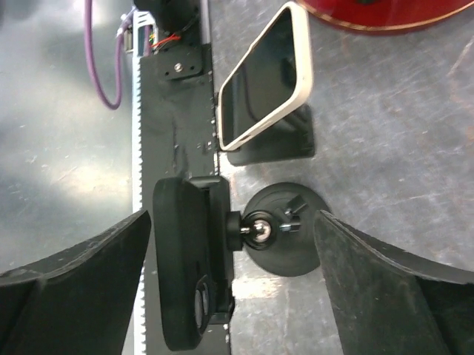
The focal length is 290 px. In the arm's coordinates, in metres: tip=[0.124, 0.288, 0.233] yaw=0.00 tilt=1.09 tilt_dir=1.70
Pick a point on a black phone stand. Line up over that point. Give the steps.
Black phone stand: pixel (285, 244)
Spot straight below the gripper: (249, 223)
Offset right in the picture ≈ 0.012 m
Offset up in the picture ≈ -0.017 m
Picture right, in the arm's axes = (cos(yaw), sin(yaw)) = (cos(0.00), sin(0.00)) = (1.000, 0.000)
Picture up, in the arm's axes = (-sin(yaw), cos(yaw)) = (0.000, 1.000)
Move = offset right * picture right + offset up * picture up = 0.012 * (1.000, 0.000) + (-0.017) * (0.000, 1.000) = (0.012, -0.017) m
Goal = tip + move = (0.124, 0.288) + (0.012, -0.017) = (0.136, 0.271) m
Distance to move = sqrt(0.012^2 + (-0.017)^2) = 0.021 m
Already lined up (within 0.02 m)? 0.021 >= 0.02, so no
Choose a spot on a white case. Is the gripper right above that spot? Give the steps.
White case: pixel (266, 78)
Spot straight below the gripper: (249, 223)
Offset right in the picture ≈ 0.014 m
Offset up in the picture ≈ 0.114 m
Picture right, in the arm's axes = (cos(yaw), sin(yaw)) = (cos(0.00), sin(0.00)) = (1.000, 0.000)
Picture up, in the arm's axes = (-sin(yaw), cos(yaw)) = (0.000, 1.000)
Move = offset right * picture right + offset up * picture up = 0.014 * (1.000, 0.000) + 0.114 * (0.000, 1.000) = (0.014, 0.114) m
Goal = tip + move = (0.124, 0.288) + (0.014, 0.114) = (0.138, 0.402) m
Distance to move = sqrt(0.014^2 + 0.114^2) = 0.115 m
Lined up (within 0.02 m)? 0.115 >= 0.02, so no
